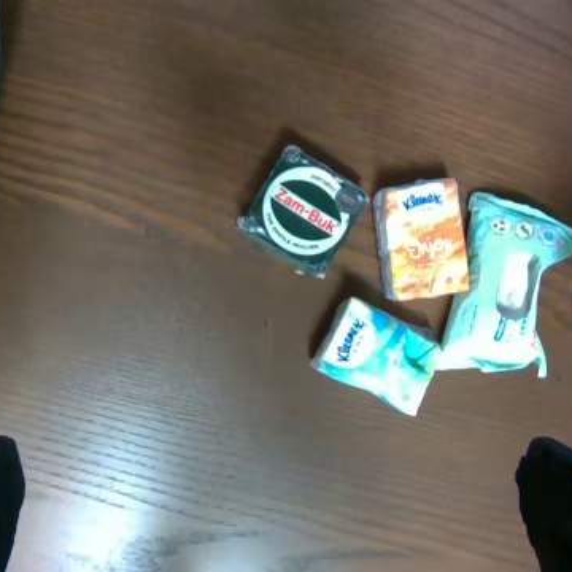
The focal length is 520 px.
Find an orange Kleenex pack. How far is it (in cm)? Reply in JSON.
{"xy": [418, 223], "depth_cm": 32.8}
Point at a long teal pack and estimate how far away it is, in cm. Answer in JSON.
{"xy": [521, 240], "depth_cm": 33.5}
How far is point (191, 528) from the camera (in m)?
0.341
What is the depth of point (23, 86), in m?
0.323
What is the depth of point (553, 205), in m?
0.374
